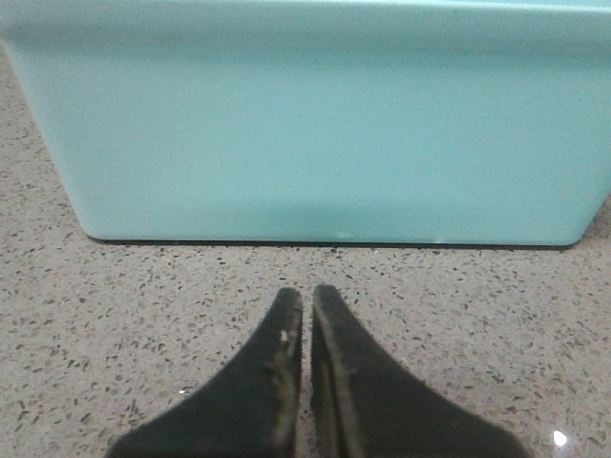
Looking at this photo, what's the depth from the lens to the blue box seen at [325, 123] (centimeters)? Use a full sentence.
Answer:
The blue box seen at [325, 123] lies at roughly 16.8 centimetres from the camera.
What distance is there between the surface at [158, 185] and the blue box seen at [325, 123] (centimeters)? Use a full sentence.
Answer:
The 3D distance between the surface at [158, 185] and the blue box seen at [325, 123] comes to 7.0 centimetres.
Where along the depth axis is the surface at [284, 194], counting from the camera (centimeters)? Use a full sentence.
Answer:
The photo places the surface at [284, 194] at a depth of 18.8 centimetres.
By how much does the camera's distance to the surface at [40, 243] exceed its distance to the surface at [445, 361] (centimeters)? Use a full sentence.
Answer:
The depth offset of the surface at [40, 243] relative to the surface at [445, 361] is 4.1 centimetres.
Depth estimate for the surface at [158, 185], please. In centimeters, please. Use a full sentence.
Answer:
The photo places the surface at [158, 185] at a depth of 18.5 centimetres.
